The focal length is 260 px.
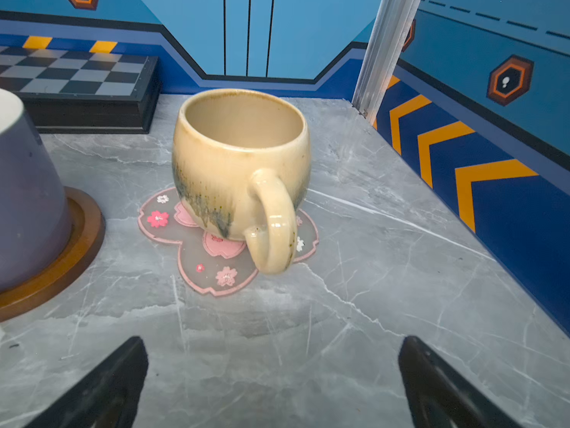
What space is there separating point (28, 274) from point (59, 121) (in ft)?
0.66

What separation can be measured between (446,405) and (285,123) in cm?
17.9

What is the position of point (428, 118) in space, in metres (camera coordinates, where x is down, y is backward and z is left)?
(-0.135, -0.391, -0.213)

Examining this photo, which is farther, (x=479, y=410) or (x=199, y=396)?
(x=199, y=396)

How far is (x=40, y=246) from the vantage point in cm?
15.3

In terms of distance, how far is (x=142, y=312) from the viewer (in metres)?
0.17

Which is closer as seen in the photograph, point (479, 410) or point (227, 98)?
point (479, 410)

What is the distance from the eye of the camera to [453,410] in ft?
0.24

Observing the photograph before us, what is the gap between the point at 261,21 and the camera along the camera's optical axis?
0.39 m

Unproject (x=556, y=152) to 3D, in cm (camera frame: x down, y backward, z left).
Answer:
(-5.5, -25.6, -25.7)

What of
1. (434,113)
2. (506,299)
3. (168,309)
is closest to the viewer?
(168,309)

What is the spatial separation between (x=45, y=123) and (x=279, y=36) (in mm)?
344

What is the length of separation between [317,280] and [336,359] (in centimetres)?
5.2

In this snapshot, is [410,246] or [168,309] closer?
[168,309]

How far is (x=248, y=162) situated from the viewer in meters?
0.14

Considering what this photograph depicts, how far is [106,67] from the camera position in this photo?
1.067 ft

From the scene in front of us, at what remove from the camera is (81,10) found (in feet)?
1.07

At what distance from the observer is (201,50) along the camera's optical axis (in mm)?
396

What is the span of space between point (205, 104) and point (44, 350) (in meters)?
0.17

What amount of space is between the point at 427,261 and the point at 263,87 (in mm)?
377

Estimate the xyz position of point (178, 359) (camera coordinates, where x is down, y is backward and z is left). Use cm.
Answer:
(7.9, -15.2, 6.2)

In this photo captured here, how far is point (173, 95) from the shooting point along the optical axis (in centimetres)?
38.1

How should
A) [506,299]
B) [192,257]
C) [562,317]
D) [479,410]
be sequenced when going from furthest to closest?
[562,317] → [506,299] → [192,257] → [479,410]
